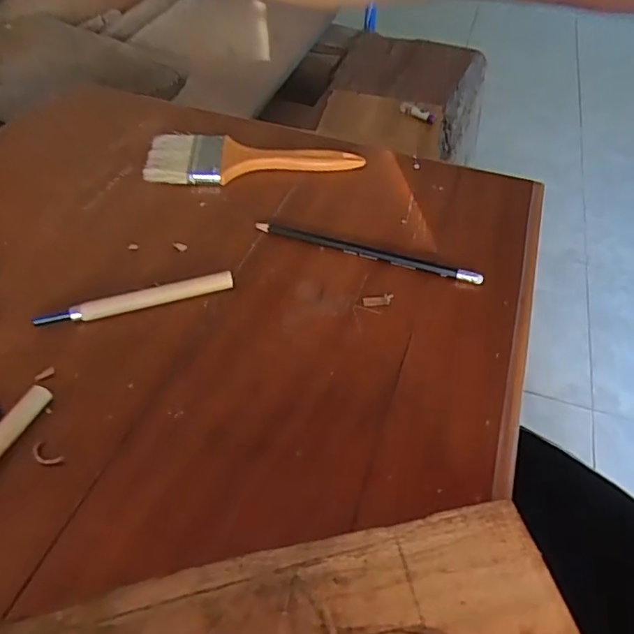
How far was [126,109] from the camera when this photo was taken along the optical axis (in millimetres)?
563

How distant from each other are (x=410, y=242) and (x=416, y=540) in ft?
0.81

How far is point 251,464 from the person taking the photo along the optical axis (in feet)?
0.97

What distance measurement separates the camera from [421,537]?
23.3 cm

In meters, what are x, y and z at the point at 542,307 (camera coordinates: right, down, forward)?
(0.568, -0.024, 1.367)

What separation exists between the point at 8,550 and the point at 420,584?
7.62 inches

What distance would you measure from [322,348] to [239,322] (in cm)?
6.0

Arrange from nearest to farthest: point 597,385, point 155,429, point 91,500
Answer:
point 91,500
point 155,429
point 597,385

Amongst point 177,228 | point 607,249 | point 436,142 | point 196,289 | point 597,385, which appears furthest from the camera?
point 607,249

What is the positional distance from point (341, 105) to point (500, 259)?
824 mm

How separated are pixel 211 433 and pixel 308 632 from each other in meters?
0.13

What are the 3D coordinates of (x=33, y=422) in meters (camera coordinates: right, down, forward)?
(-0.159, 0.059, 0.305)

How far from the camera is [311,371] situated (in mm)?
341

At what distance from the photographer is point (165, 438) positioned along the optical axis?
303 mm

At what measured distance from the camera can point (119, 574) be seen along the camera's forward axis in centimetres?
24.7

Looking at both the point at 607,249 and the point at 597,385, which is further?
the point at 607,249

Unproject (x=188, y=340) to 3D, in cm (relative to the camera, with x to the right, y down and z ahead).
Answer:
(-8.3, 1.5, 35.0)

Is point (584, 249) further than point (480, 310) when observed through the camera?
Yes

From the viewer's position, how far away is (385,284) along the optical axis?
1.286 ft

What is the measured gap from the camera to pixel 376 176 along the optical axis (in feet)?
1.61

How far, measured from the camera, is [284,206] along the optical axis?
1.506 ft

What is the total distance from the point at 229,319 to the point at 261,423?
0.278 ft

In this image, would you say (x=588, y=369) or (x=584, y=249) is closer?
(x=588, y=369)
